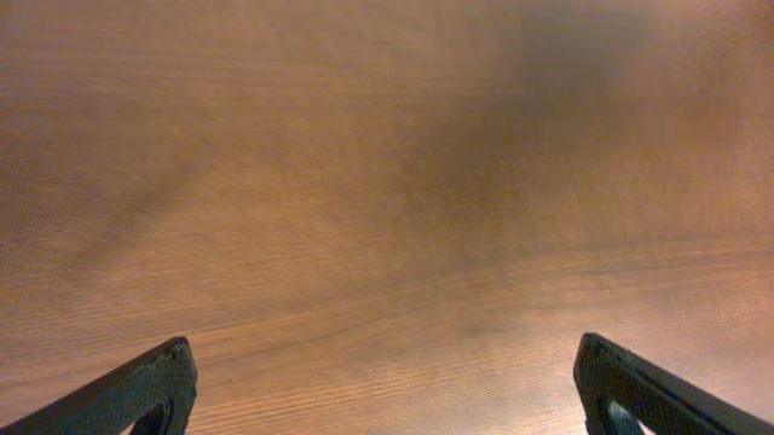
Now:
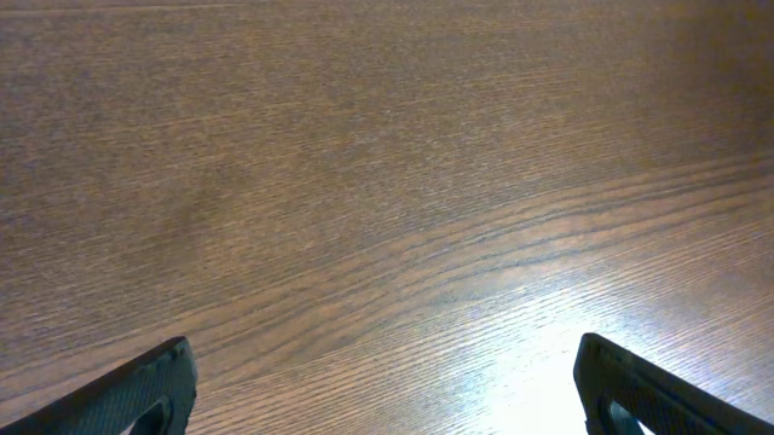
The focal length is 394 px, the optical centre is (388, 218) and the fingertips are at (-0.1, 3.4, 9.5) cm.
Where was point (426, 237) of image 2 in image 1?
[465, 277]
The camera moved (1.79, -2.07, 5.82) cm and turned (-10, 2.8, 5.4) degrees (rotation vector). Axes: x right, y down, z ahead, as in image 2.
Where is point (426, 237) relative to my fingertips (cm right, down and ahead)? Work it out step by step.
In image 1: (465, 277)
Lens distortion: small
Corrected for the turn = (465, 277) rotated by (10, -2.8, -5.4) degrees = (446, 201)
Parallax in y = 201 - 237 = -36 px
Pixels from centre = 201 - 218 = -17 px
Depth = (focal length · move down - pixels from centre · move ahead) / parallax = (394 · (-2.07) - (-17) · 5.82) / (-36) = (-815.58 - (-98.94)) / (-36) = -716.64 / (-36) = 19.9 cm
Right of the camera = (x - centre x) · depth / focal length = (426 - 388) · 19.9 / 394 = 1.9 cm
Down from the camera = (y - centre y) · depth / focal length = (237 - 218) · 19.9 / 394 = 1.0 cm
Offset = (right, down, depth) - fingertips = (1.9, 1.0, 19.9) - (-0.1, 3.4, 9.5) = (2.0, -2.4, 10.4) cm
If I closed now, would that point be between the fingertips? no
